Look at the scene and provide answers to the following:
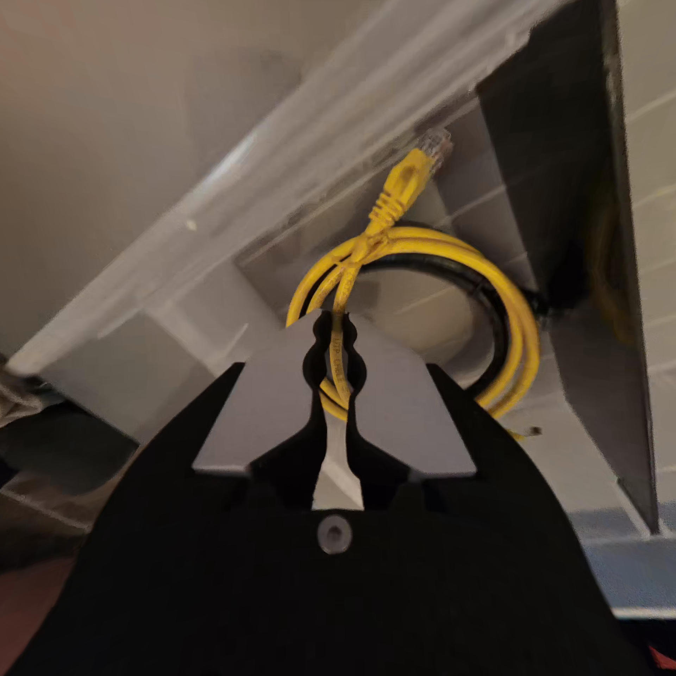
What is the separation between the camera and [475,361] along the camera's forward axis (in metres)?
0.177

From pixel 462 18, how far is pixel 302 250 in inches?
4.77

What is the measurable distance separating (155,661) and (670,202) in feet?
0.682

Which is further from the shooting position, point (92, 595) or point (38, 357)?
point (38, 357)

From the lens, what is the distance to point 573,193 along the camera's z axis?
70 mm

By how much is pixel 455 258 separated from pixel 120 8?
0.521ft

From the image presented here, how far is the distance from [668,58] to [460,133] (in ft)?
0.219

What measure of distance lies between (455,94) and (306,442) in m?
0.133

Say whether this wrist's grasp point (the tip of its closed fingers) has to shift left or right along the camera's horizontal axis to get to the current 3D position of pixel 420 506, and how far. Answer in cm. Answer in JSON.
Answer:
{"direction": "right", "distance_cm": 1.6}

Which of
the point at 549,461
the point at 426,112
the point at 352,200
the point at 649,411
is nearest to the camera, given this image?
the point at 649,411

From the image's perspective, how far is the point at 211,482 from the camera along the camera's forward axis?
0.199ft

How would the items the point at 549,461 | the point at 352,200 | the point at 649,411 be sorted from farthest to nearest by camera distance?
the point at 549,461
the point at 352,200
the point at 649,411

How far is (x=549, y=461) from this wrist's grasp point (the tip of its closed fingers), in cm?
15.3

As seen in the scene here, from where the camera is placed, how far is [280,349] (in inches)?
3.92

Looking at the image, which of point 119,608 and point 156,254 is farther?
point 156,254

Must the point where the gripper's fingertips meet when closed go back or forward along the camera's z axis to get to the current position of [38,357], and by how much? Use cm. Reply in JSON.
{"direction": "back", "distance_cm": 7.3}

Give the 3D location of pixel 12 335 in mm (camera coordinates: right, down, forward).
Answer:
(-249, -2, 217)

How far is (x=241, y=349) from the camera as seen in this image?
0.144 m

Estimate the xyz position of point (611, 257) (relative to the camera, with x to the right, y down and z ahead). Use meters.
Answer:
(0.065, -0.019, 0.068)

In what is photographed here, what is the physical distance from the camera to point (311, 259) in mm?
153

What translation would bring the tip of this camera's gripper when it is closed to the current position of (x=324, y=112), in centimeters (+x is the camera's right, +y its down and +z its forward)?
(-0.2, -1.8, -10.8)

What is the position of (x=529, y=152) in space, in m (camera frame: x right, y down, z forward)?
(0.073, -0.070, 0.108)

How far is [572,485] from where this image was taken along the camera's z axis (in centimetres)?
15.5

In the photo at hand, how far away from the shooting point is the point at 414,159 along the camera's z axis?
103 millimetres

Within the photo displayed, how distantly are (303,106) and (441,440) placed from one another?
8.3 centimetres

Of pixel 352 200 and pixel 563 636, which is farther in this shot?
pixel 352 200

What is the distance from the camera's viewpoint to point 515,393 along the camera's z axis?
0.148m
